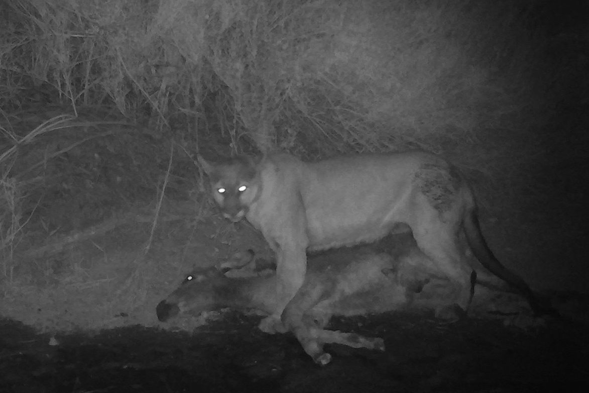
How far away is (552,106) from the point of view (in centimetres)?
518

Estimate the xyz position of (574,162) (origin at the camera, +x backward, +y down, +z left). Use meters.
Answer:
(-5.15, -0.32, -2.60)

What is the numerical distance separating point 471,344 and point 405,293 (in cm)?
64

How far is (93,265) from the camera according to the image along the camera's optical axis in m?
4.55

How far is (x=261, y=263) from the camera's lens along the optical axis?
183 inches

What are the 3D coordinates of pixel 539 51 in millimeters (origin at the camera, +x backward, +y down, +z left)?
(-5164, -1355, -2279)

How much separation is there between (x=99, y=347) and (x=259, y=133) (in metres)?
2.35

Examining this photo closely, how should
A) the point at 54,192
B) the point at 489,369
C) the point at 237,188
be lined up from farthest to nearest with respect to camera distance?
the point at 54,192, the point at 237,188, the point at 489,369

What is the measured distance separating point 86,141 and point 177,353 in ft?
7.92

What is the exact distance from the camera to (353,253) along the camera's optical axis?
14.0 feet

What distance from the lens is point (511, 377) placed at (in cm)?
328

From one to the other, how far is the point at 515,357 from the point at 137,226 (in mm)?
3196

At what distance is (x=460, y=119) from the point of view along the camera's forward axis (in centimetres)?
509

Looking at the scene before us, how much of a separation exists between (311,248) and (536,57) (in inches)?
112

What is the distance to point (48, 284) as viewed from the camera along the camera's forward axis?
4.37m

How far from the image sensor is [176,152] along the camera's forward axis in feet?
17.2

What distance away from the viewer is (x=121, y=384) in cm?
337

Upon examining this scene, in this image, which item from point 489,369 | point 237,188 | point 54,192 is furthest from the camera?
point 54,192

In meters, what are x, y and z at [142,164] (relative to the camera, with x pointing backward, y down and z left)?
(-5.14, -0.30, 1.41)

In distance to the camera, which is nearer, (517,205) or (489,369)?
(489,369)

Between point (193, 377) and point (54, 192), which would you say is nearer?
point (193, 377)

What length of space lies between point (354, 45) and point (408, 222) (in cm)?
171

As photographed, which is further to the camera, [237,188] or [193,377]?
[237,188]
